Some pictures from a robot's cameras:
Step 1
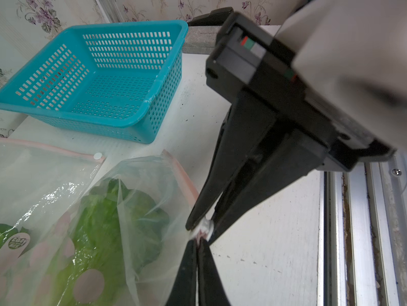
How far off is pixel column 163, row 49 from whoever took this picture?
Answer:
It's 39.7 cm away.
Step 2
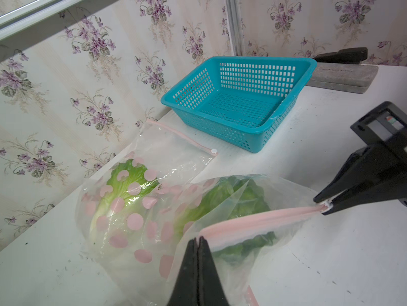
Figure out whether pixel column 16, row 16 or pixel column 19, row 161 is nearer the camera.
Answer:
Pixel column 16, row 16 is the nearer one.
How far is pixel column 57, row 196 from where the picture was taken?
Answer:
Estimated at 53.2 cm.
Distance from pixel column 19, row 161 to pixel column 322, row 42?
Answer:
Around 99.7 cm.
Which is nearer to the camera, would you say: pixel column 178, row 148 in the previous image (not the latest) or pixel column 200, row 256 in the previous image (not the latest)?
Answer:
Pixel column 200, row 256 in the previous image (not the latest), it seems.
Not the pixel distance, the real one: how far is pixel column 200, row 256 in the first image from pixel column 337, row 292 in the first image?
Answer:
Straight line: 23.3 cm.
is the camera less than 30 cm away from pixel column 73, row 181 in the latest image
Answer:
No
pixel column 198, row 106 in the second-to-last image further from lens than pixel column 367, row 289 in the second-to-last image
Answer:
Yes
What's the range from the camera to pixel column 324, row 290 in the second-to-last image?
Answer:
Its depth is about 21.2 cm.
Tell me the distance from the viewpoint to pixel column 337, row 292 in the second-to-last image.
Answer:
20.9 cm.
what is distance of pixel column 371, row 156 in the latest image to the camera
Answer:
16.5 cm or so.
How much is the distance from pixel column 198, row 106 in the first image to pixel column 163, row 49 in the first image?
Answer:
Close to 15.8 cm.
